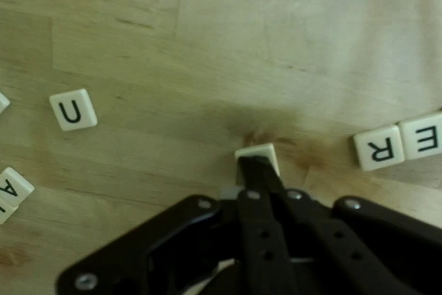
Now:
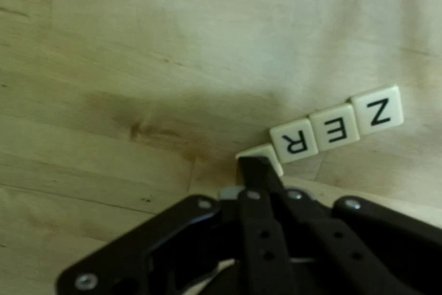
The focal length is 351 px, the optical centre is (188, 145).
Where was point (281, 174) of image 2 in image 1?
[402, 182]
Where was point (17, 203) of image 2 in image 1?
[119, 214]
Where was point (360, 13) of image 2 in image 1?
out of view
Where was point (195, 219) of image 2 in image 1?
on the gripper
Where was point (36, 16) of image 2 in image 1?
[160, 27]
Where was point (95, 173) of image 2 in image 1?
[201, 183]
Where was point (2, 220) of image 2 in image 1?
[101, 232]
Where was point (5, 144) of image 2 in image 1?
[113, 156]
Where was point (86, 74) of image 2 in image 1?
[204, 84]
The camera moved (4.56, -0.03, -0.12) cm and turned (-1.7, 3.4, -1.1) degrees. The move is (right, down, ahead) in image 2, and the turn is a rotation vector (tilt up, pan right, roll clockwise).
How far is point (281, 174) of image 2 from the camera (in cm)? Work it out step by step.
Match in image 1: (402, 182)
Lens distortion: small
Corrected for the turn = (402, 182) rotated by (1.7, -3.4, 1.1) degrees = (373, 174)
Shift in x = 373 − 281 = 92 px
Pixels from centre = 373 − 188 = 185 px
Depth = (focal length × move right − pixels from centre × move ahead) ÷ shift = (351 × 4.56 − 185 × (-0.12)) ÷ 92 = (1600.56 − (-22.2)) ÷ 92 = 1622.76 ÷ 92 = 17.6 cm
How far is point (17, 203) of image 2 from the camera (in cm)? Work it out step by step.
Match in image 1: (119, 214)
Lens distortion: small
Corrected for the turn = (119, 214) rotated by (1.7, -3.4, 1.1) degrees = (96, 203)
Shift in x = 96 − 17 = 79 px
Pixels from centre = 96 − 188 = -92 px
Depth = (focal length × move right − pixels from centre × move ahead) ÷ shift = (351 × 4.56 − (-92) × (-0.12)) ÷ 79 = (1600.56 − 11.04) ÷ 79 = 1589.52 ÷ 79 = 20.1 cm
